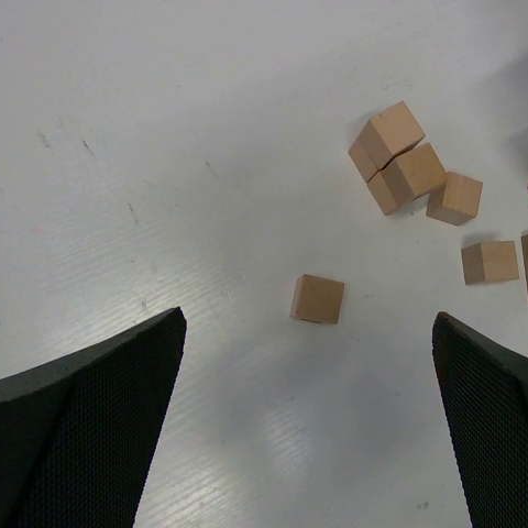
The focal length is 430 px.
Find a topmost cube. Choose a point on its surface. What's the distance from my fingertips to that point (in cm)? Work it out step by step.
Where the fingertips would meet: pixel (305, 318), depth: about 14.9 cm
Topmost cube: pixel (392, 132), depth: about 29.1 cm
Forward = object depth - fingertip depth = 29.1 - 14.9 = 14.2 cm
Right of the fingertips: about 5.3 cm
Down from the fingertips: about -10.8 cm
Straight-line distance = sqrt(forward^2 + right^2 + down^2) = sqrt(14.2^2 + 5.3^2 + (-10.8)^2) = 18.6 cm
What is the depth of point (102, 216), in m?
0.302
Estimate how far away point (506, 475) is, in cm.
8.7
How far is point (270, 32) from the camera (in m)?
0.349
